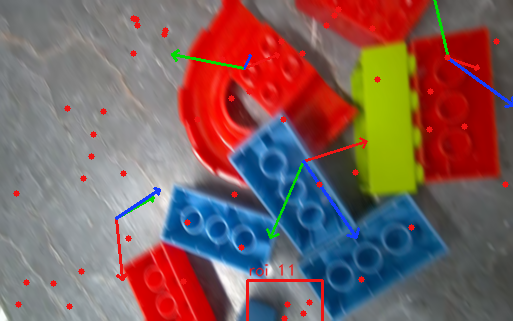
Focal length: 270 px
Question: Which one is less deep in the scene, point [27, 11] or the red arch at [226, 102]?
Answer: The red arch at [226, 102].

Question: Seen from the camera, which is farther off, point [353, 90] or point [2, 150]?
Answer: Point [2, 150].

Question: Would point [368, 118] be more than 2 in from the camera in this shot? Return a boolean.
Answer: True

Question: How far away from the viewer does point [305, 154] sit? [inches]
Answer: Around 4.9 in.

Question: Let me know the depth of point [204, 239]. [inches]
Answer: Around 6.2 in.

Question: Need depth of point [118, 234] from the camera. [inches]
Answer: Around 7.2 in.

